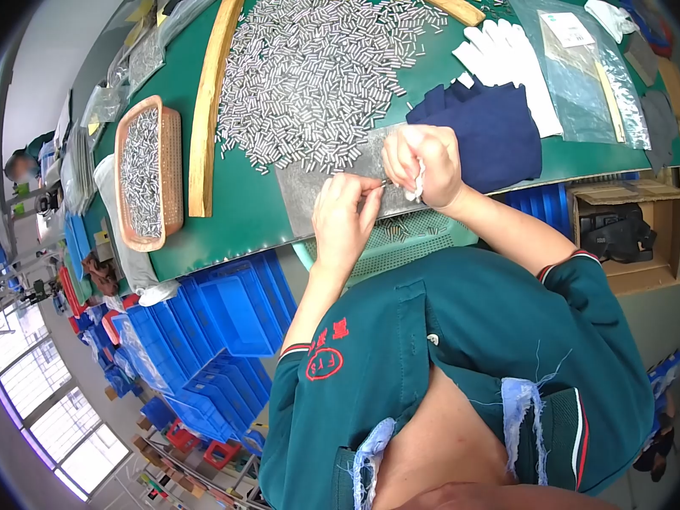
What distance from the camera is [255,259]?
3.739 feet

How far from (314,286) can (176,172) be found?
1.088 ft

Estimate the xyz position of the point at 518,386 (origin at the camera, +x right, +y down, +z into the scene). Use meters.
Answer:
(0.106, 0.078, 0.113)

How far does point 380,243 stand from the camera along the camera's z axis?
19.02 inches

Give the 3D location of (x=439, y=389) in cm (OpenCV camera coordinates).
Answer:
(7.1, 9.6, 15.9)

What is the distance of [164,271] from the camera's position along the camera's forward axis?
51.4 cm

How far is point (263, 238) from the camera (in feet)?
1.294

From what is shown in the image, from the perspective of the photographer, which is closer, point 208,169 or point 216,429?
point 208,169

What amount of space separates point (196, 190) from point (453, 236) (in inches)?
17.56

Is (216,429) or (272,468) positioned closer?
(272,468)

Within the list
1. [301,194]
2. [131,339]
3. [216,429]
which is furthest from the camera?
[216,429]

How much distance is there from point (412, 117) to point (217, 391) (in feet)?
5.003

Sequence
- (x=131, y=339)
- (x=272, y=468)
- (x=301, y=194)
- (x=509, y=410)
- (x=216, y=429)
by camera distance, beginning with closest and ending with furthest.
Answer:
1. (x=509, y=410)
2. (x=272, y=468)
3. (x=301, y=194)
4. (x=131, y=339)
5. (x=216, y=429)

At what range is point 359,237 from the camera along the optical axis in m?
0.297

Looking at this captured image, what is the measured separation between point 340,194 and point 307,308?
0.510 ft

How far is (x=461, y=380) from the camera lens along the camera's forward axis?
13.8 centimetres

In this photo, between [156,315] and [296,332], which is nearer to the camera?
[296,332]

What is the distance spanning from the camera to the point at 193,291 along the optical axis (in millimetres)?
1107

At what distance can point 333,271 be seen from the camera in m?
0.307

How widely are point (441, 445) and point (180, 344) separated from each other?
1.140m

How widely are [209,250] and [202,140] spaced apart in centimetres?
19.7

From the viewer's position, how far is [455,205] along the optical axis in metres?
0.240

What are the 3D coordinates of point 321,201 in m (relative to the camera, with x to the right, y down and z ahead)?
(-0.022, -0.063, 0.305)
